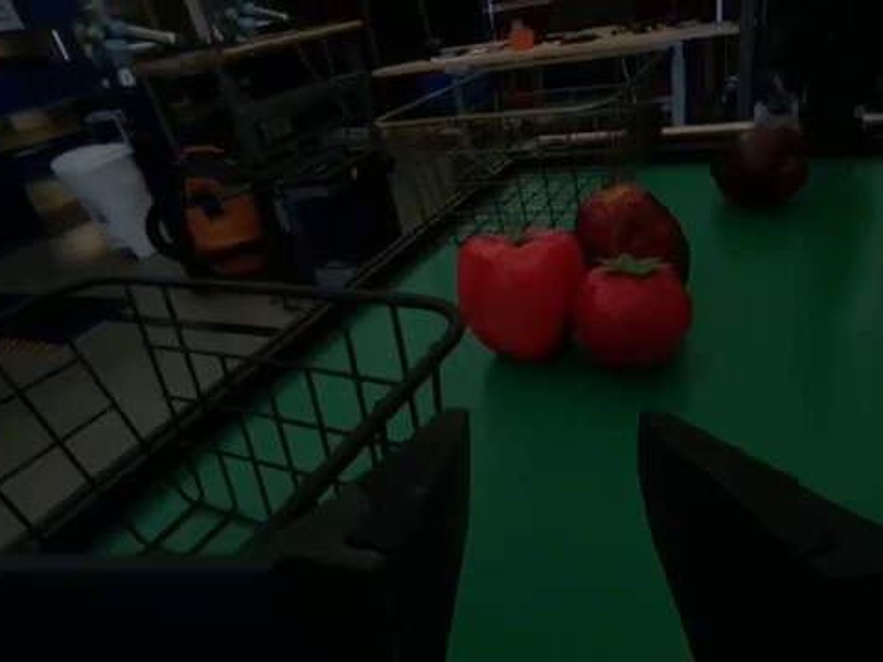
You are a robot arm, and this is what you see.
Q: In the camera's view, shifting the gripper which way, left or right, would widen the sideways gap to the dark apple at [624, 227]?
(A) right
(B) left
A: (B)
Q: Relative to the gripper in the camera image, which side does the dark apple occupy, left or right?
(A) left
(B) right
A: (B)
